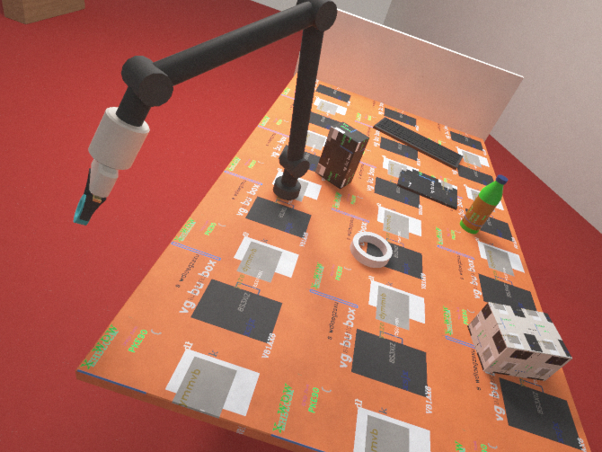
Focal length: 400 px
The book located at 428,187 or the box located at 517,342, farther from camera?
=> Farther: the book
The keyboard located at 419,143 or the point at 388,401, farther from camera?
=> Farther: the keyboard located at 419,143
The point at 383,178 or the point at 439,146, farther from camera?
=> Farther: the point at 439,146
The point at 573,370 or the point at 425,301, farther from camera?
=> Farther: the point at 573,370
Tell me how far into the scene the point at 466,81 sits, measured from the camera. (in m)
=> About 1.68 m from the camera.
